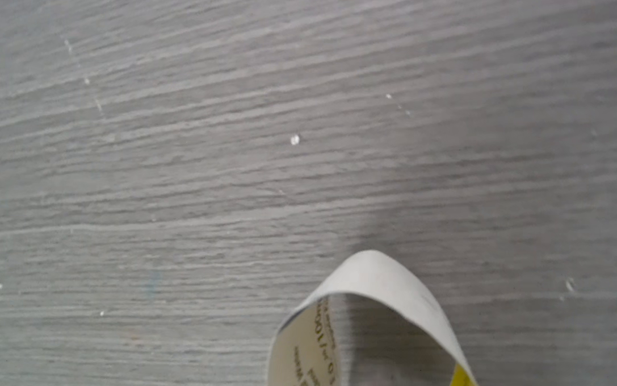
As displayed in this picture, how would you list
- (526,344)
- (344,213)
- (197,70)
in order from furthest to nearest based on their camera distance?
(197,70) > (344,213) > (526,344)

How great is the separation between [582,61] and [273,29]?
9.6cm

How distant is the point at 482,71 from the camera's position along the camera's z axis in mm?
108

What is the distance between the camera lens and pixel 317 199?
0.12m

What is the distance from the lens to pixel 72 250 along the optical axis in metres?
0.16

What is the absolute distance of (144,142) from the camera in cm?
15.2

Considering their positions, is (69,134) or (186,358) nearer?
(186,358)

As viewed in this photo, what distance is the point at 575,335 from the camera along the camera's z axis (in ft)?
0.30

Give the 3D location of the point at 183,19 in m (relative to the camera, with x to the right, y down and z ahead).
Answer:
(-0.044, -0.058, 0.151)

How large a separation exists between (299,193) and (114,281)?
78mm

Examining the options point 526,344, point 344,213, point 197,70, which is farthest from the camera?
point 197,70

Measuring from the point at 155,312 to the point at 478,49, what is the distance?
0.443 ft

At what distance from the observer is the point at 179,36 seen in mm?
151

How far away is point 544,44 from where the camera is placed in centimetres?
10.3

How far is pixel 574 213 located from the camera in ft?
0.31

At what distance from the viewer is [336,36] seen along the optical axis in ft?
0.42

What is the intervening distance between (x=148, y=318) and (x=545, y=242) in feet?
0.44

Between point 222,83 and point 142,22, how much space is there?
0.143ft

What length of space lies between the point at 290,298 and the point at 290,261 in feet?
0.04

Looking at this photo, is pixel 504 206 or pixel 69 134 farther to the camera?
pixel 69 134

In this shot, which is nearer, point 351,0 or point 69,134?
point 351,0

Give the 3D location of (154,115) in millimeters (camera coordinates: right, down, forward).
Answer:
(-55, -26, 151)

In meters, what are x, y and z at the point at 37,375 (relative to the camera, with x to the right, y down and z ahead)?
(-0.104, 0.067, 0.160)
